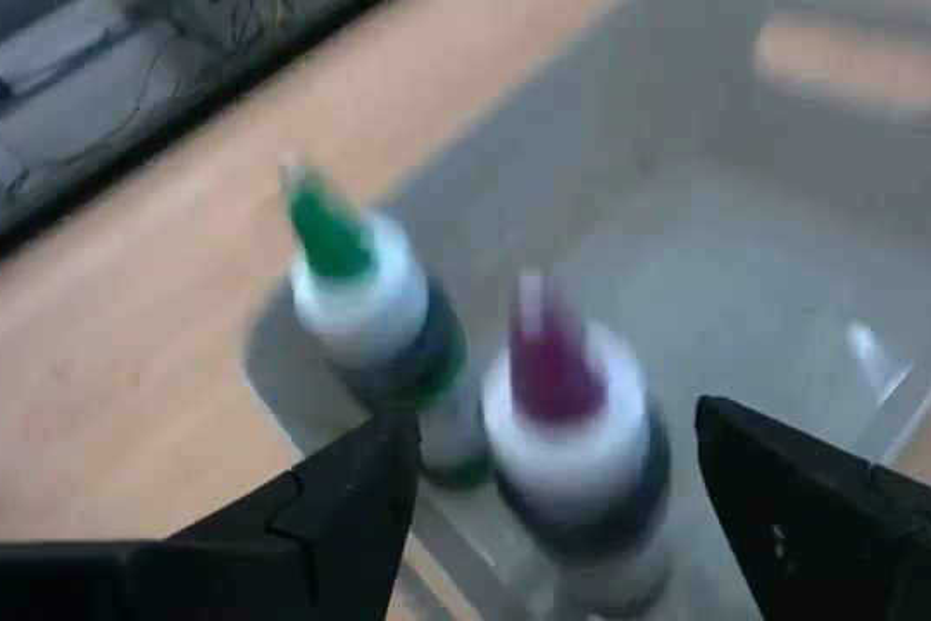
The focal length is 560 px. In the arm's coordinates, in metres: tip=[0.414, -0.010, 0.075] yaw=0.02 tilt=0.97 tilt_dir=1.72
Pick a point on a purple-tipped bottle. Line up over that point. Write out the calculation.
Purple-tipped bottle: pixel (576, 423)
Where the gripper would land: (554, 414)
Gap right in the image ≈ 0.005 m
Gap up in the image ≈ -0.010 m
Image right, in the arm's axes = (cos(yaw), sin(yaw)) = (cos(0.02), sin(0.02)) = (1.000, 0.020)
Image up, in the arm's axes = (-sin(yaw), cos(yaw)) = (-0.020, 1.000)
Move = gap right × image right + gap up × image up = 0.005 × (1.000, 0.020) + (-0.010) × (-0.020, 1.000) = (0.005, -0.010) m
New position = tip + move = (0.414, -0.010) + (0.005, -0.010) = (0.419, -0.020) m
Length of the move = √(0.005² + (-0.010)²) = 0.011 m
Already lined up (within 0.02 m)? 0.011 < 0.02, so yes
